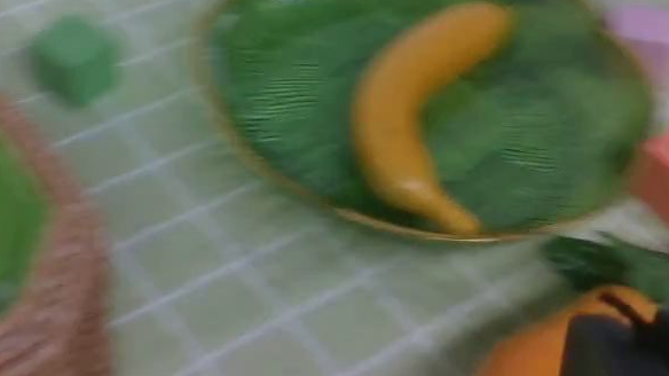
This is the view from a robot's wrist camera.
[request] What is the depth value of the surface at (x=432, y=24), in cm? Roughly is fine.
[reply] 60 centimetres.
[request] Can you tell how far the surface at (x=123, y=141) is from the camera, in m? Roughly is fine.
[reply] 0.58 metres.
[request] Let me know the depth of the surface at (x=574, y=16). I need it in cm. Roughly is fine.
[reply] 62 centimetres.
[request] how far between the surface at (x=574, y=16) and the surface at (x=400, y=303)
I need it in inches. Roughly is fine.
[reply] 8 inches.
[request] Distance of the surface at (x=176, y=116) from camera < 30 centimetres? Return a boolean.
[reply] False
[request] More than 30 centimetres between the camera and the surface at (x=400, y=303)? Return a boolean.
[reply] True
